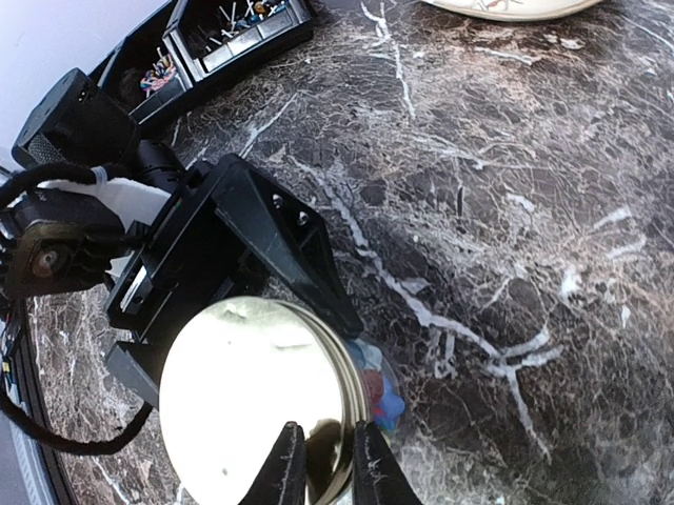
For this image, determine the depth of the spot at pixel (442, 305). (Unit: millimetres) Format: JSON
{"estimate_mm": 162}
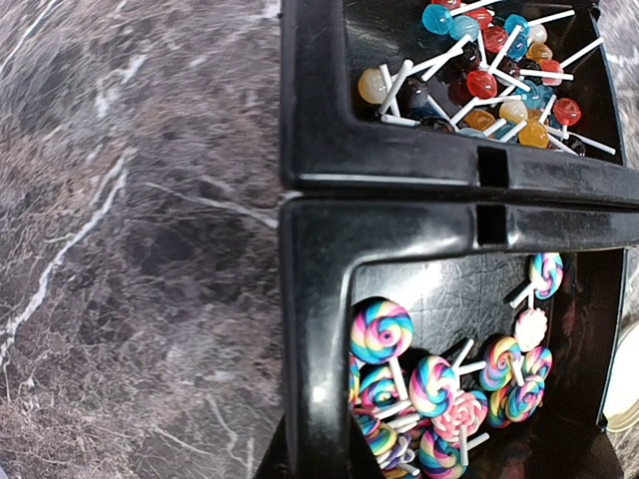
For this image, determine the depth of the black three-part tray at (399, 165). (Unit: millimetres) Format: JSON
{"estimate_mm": 49}
